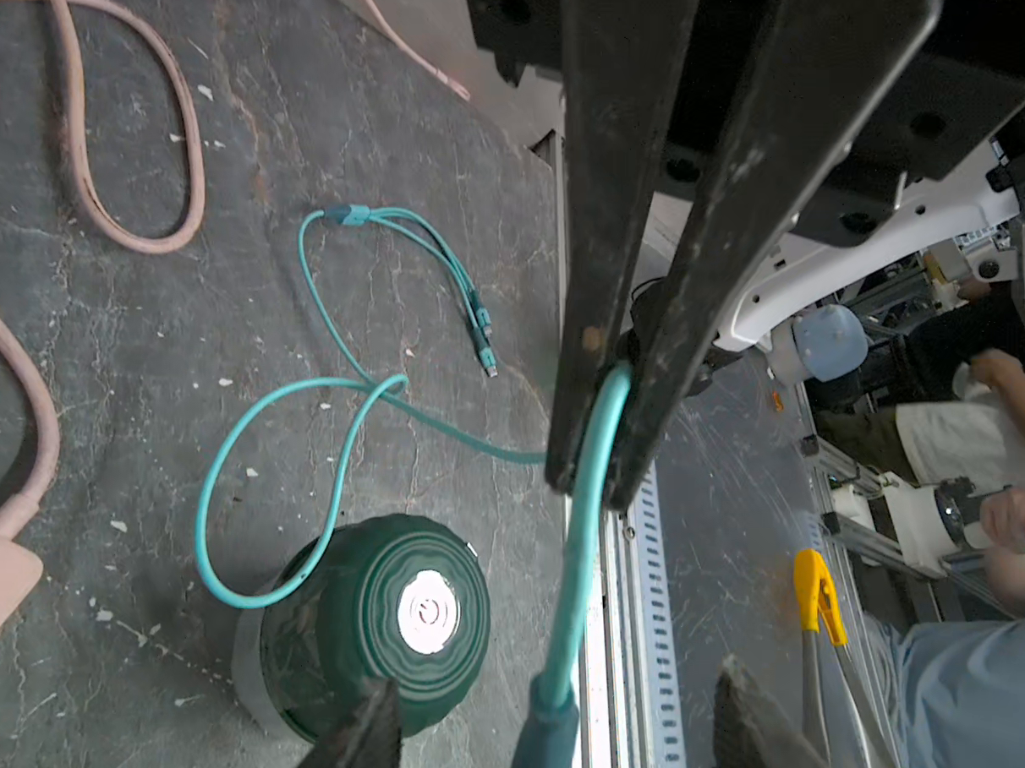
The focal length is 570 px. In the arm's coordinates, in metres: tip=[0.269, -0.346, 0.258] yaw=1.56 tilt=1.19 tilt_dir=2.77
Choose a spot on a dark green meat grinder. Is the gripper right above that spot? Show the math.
Dark green meat grinder: at (376, 626)
Going straight down, the gripper lands at: (193, 762)
Offset right in the image ≈ 0.025 m
Offset up in the image ≈ 0.038 m
Image right, in the arm's axes = (cos(yaw), sin(yaw)) = (cos(1.56), sin(1.56)) = (0.011, 1.000)
Image up, in the arm's axes = (-sin(yaw), cos(yaw)) = (-1.000, 0.011)
Move = offset right × image right + offset up × image up = 0.025 × (0.011, 1.000) + 0.038 × (-1.000, 0.011) = (-0.038, 0.025) m
New position = tip + move = (0.269, -0.346) + (-0.038, 0.025) = (0.231, -0.321) m
Length of the move = √((-0.038)² + 0.025²) = 0.045 m
Lined up (within 0.02 m)? 0.045 ≥ 0.02, so no
